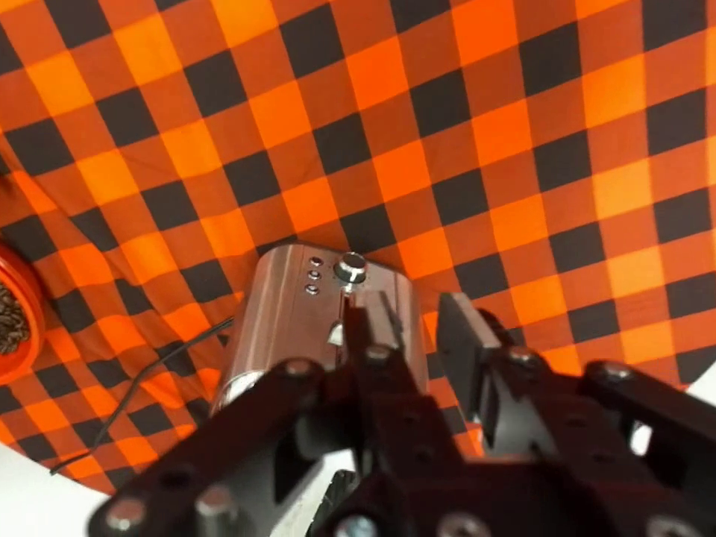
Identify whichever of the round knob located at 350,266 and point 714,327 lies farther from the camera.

point 714,327

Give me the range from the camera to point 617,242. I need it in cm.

47.9 centimetres

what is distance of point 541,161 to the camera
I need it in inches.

17.6 inches

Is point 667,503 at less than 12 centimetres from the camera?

yes

